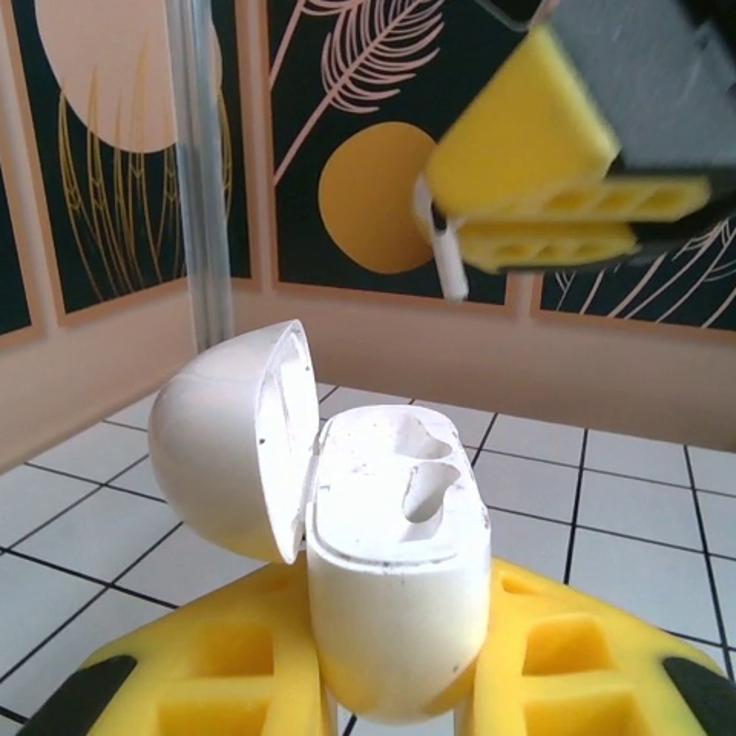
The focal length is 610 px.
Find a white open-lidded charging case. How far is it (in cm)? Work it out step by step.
Location: (379, 486)
Edge pixels: (213, 348), (474, 655)
Apparent span = sqrt((474 - 213)^2 + (655 - 348)^2) = 403 px
Physical span: about 4.5 cm
Depth = focal length * physical span / apparent span = 610 * 4.5 / 403 = 6.8 cm
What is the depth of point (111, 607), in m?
0.405
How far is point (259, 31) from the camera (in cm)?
72.5
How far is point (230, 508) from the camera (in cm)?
6.4
